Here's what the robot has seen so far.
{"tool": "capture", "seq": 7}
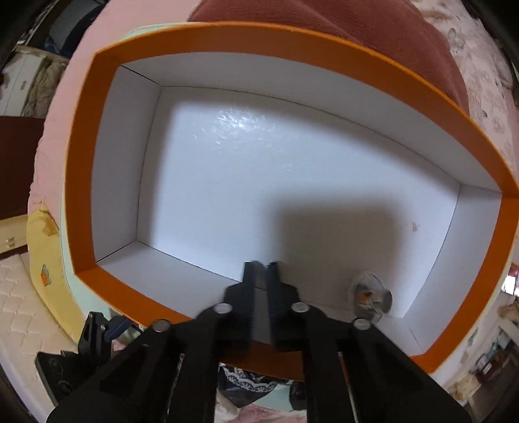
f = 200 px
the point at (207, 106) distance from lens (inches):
4.6
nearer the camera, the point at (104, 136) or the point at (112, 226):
point at (104, 136)
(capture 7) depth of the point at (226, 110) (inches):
4.6
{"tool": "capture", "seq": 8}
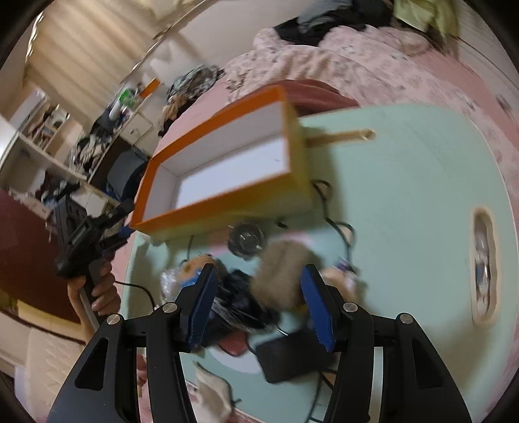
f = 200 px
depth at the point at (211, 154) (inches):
11.6
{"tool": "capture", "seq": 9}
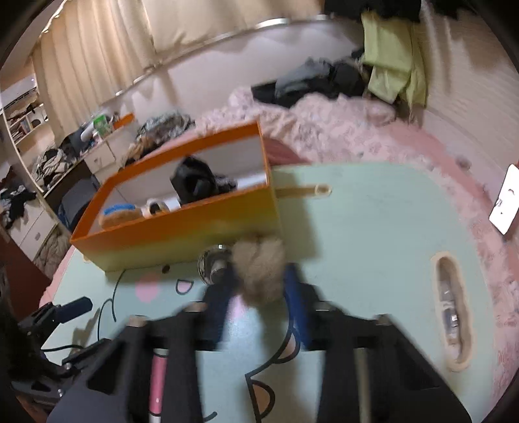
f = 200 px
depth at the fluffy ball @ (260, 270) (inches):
4.8
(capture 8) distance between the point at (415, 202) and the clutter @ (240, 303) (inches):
7.0
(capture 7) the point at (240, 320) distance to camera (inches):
3.1
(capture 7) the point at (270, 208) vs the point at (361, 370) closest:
point at (361, 370)
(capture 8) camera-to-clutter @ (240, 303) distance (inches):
6.3
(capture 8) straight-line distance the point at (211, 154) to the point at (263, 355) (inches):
10.8
